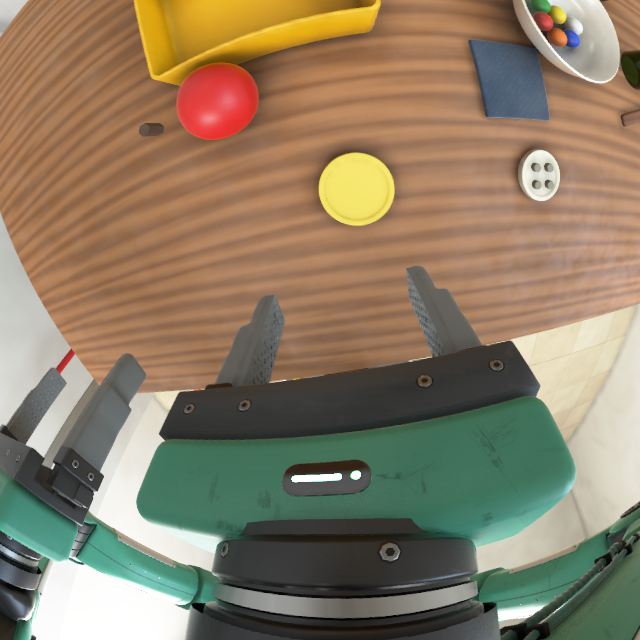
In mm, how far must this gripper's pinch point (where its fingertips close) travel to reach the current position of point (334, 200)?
143

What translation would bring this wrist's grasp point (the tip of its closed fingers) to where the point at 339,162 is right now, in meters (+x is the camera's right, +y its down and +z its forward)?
(0.005, -0.134, 0.076)

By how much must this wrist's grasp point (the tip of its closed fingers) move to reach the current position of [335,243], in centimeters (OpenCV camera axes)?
(0.4, -6.8, 13.7)

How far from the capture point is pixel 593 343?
132.7cm

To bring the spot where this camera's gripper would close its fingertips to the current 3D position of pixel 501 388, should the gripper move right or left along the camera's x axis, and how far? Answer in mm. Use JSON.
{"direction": "right", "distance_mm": 32}

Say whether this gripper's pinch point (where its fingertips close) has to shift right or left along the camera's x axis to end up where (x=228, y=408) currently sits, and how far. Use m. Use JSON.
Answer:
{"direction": "left", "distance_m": 0.040}

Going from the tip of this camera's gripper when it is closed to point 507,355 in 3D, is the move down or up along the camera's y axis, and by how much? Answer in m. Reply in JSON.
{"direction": "down", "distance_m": 0.024}

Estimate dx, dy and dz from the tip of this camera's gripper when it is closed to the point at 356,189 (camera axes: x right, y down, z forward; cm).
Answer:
(2.2, -11.2, 9.1)

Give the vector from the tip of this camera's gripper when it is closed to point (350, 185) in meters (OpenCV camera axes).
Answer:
(0.016, -0.116, 0.090)

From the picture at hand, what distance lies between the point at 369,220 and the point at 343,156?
0.069 m

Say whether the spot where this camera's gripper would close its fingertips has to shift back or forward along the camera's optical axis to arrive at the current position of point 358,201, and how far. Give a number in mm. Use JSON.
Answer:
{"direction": "forward", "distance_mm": 98}

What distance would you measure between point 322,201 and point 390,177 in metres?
0.071

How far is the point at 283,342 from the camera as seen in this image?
0.383m

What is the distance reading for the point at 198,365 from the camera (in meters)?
0.421

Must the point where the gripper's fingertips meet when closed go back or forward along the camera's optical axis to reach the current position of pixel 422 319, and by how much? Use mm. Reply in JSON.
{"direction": "back", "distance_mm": 38}

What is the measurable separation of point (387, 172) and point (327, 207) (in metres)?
0.069

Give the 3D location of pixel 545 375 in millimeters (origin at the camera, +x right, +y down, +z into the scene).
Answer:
(1547, 381, 1499)

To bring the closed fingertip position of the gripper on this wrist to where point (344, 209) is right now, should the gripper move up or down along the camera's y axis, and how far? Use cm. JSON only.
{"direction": "up", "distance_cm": 9.5}

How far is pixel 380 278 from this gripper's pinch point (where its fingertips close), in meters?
0.171

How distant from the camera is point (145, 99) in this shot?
0.668 feet
